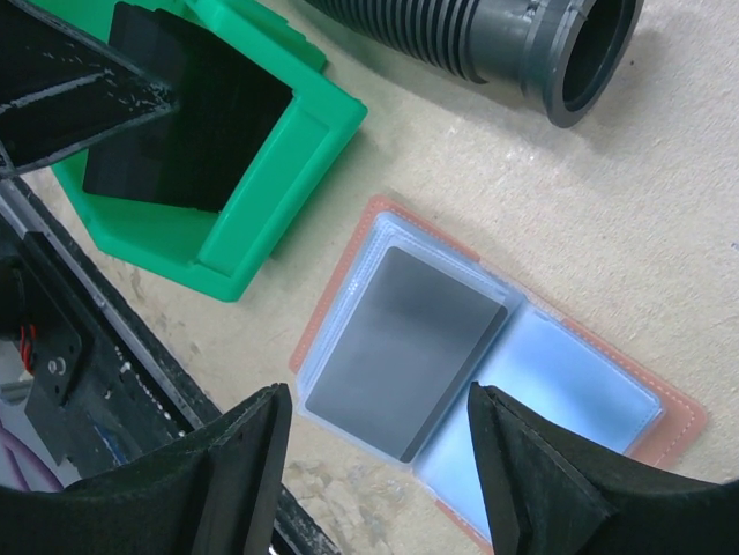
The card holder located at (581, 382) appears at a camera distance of 7 inches.
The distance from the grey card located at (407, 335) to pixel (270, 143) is 4 inches.
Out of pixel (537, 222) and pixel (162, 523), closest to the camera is pixel (162, 523).
